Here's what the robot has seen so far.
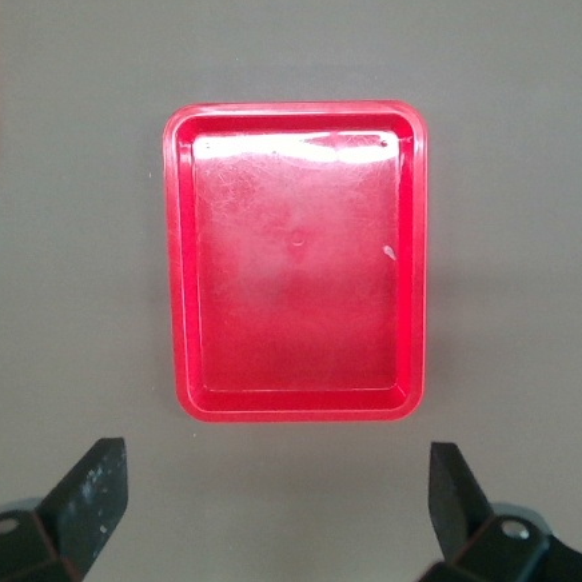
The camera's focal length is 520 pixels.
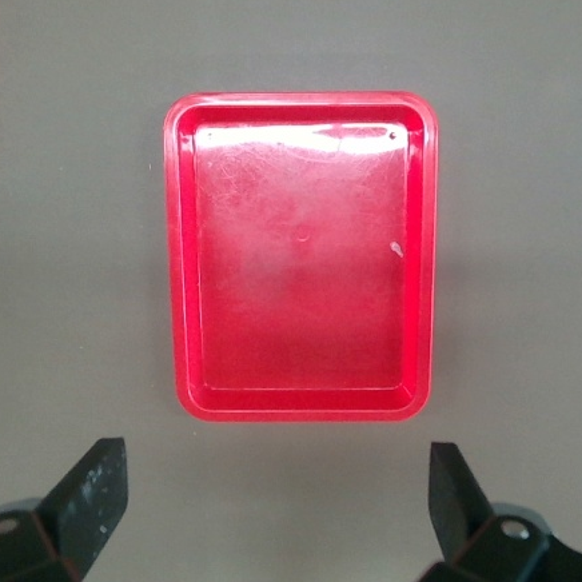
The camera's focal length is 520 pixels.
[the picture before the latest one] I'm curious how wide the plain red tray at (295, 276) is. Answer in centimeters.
26.7

